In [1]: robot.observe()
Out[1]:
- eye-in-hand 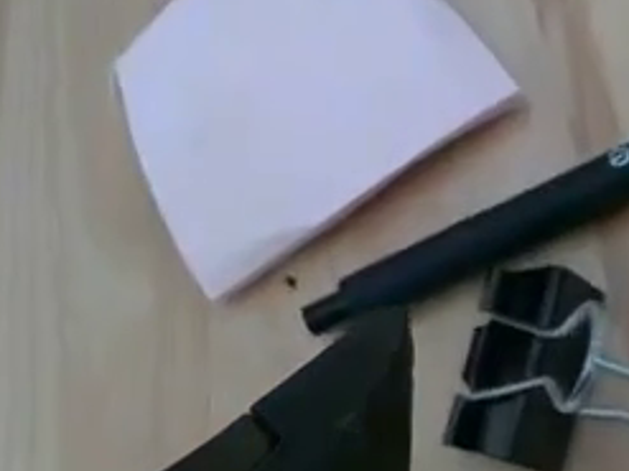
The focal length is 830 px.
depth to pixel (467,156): 6.3 in
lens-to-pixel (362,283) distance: 6.2 in
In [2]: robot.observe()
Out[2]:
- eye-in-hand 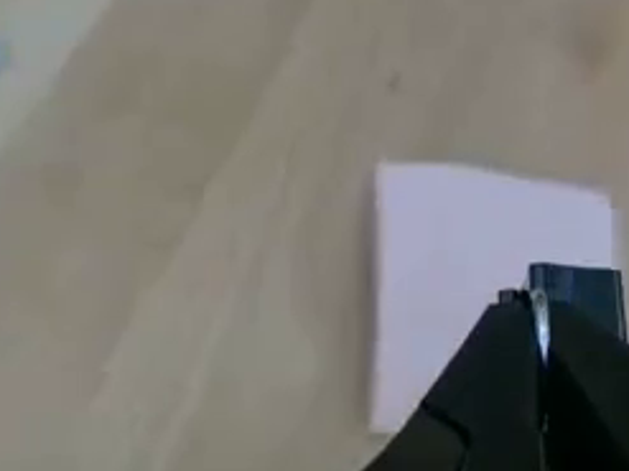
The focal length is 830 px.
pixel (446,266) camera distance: 8.9 in
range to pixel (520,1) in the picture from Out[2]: 10.4 in
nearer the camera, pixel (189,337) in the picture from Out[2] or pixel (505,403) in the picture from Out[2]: pixel (505,403) in the picture from Out[2]
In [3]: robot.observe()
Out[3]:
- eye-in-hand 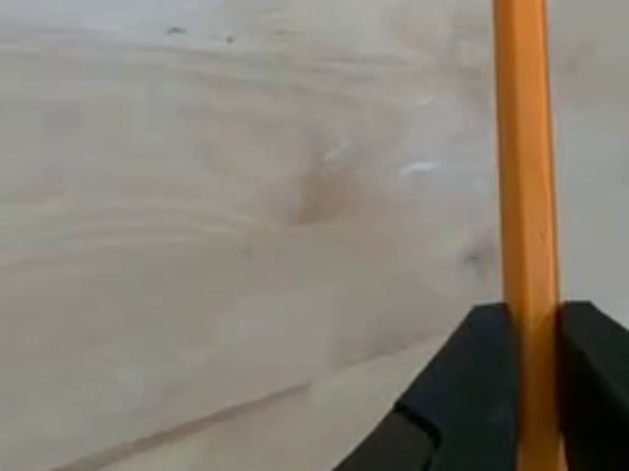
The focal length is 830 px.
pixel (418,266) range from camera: 10.7 in
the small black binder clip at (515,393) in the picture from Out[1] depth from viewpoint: 5.2 in
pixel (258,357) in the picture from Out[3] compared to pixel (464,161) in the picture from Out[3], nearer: pixel (258,357) in the picture from Out[3]
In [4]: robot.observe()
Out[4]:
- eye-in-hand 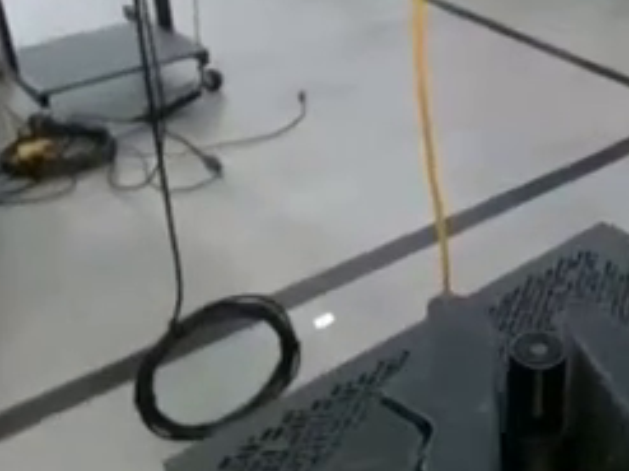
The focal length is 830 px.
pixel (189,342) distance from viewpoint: 67.7 in
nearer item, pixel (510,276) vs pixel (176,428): pixel (510,276)
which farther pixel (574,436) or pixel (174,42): pixel (174,42)
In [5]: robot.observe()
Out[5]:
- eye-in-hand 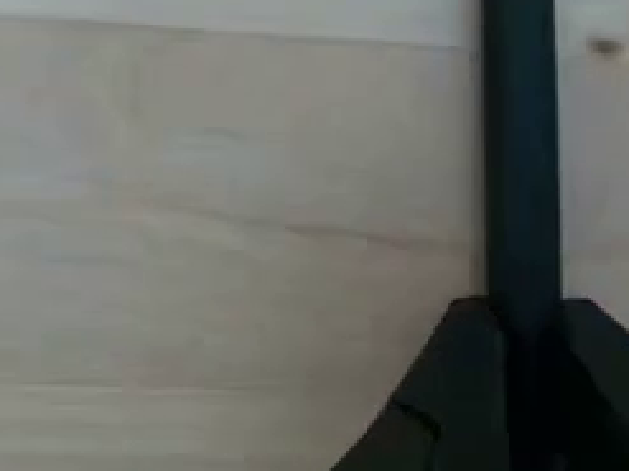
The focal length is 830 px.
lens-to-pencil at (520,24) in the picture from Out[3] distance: 4.1 in
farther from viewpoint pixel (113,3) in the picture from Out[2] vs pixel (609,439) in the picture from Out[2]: pixel (113,3) in the picture from Out[2]
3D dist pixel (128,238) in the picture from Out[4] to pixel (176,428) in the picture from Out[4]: 29.2 in
